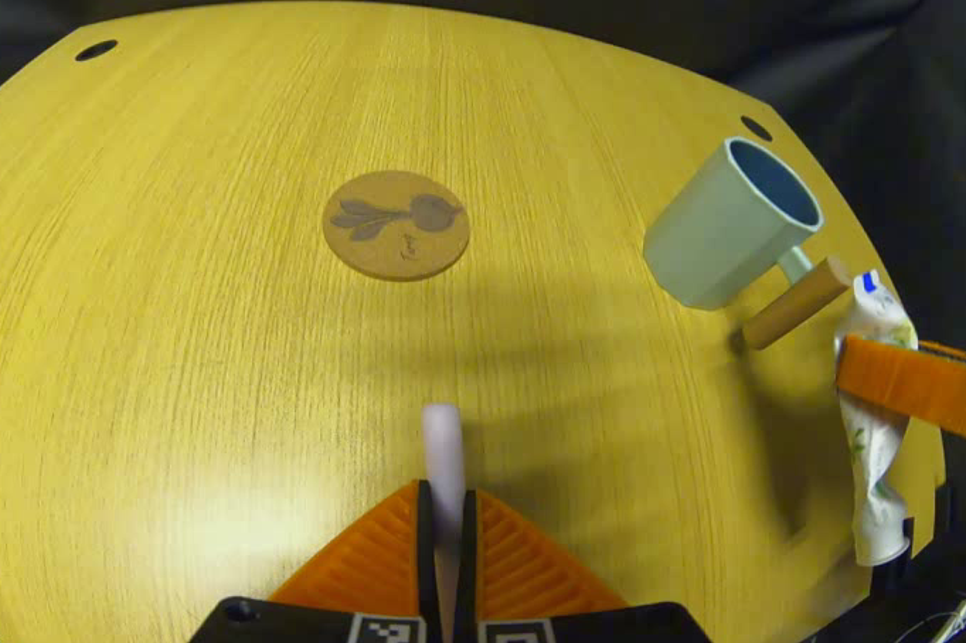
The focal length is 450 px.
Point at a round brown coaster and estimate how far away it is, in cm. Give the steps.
Position in the image: (397, 224)
Endpoints: (323, 225), (469, 225)
Span in pixels = 469 − 323 = 146 px
Physical span ≈ 8.2 cm
Depth = focal length × physical span / span in pixels = 450 × 8.2 / 146 = 25.3 cm
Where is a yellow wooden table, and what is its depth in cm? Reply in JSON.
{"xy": [143, 306], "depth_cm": 19.2}
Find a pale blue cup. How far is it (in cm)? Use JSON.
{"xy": [735, 221], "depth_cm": 19.2}
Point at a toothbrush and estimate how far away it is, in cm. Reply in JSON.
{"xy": [444, 451], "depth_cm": 14.1}
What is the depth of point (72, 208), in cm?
21.4
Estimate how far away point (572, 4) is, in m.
0.446
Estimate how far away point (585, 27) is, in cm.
47.9
